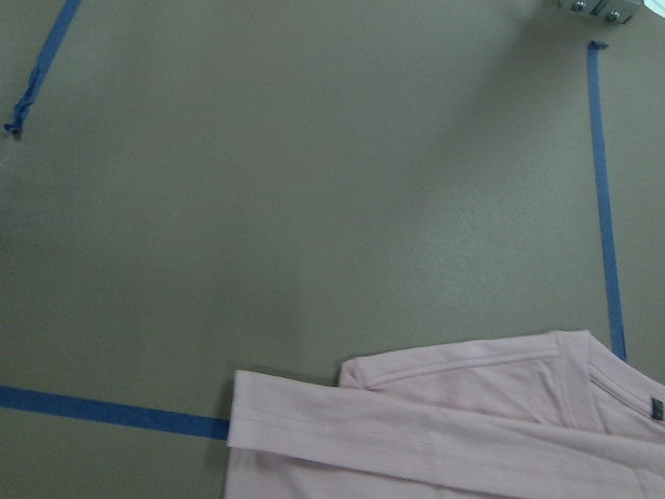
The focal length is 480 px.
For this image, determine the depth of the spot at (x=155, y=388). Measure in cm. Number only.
25.4
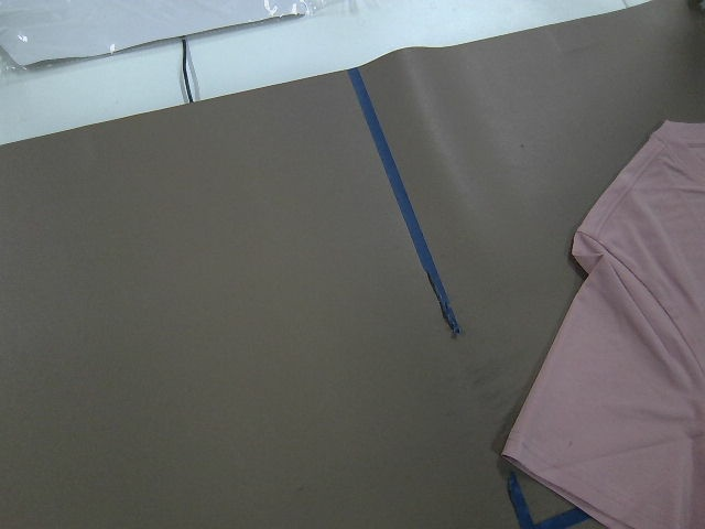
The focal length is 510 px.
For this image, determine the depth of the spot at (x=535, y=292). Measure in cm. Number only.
41.0
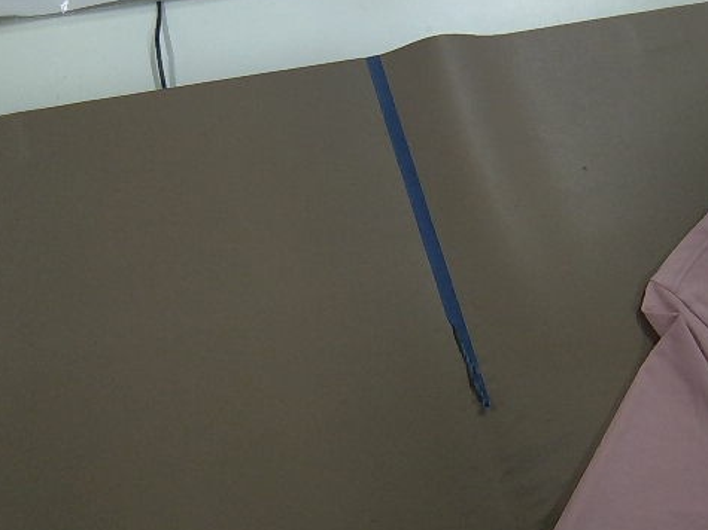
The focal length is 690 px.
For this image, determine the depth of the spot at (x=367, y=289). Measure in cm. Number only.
42.7
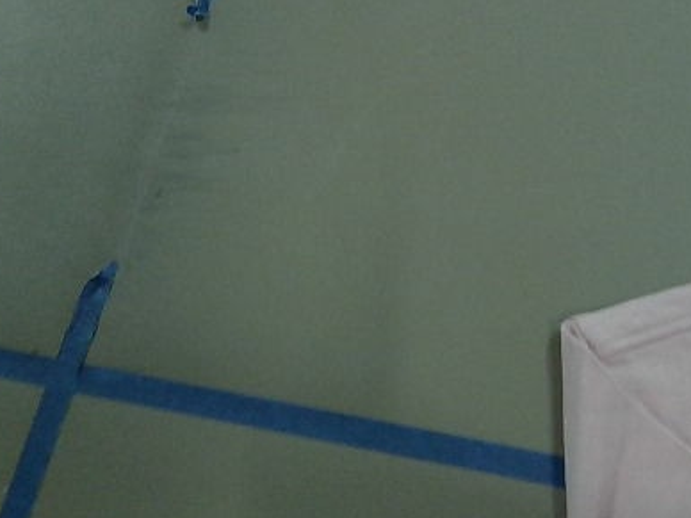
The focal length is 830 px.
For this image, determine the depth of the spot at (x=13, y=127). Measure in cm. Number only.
33.4
